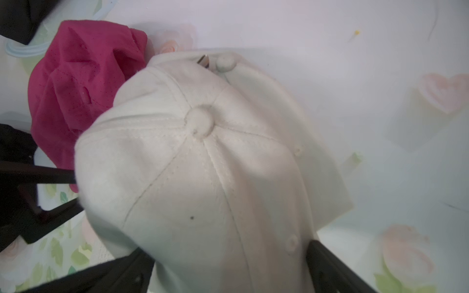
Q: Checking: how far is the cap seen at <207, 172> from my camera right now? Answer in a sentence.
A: Its depth is about 0.076 m.
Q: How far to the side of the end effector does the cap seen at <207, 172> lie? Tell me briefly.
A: About 0.011 m left.
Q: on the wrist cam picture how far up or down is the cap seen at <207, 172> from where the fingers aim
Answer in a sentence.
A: It's 0.046 m up.
